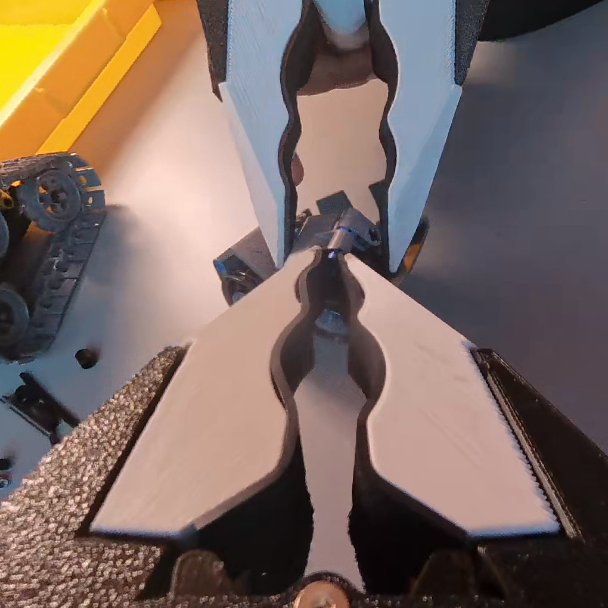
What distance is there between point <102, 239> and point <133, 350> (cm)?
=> Around 8.7 cm.
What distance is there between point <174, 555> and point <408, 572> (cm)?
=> Around 12.8 cm.
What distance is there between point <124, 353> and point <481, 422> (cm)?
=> Around 21.4 cm.
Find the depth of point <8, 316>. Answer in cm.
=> About 26.7 cm from the camera.
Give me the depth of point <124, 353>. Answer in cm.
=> Looks like 25.5 cm.
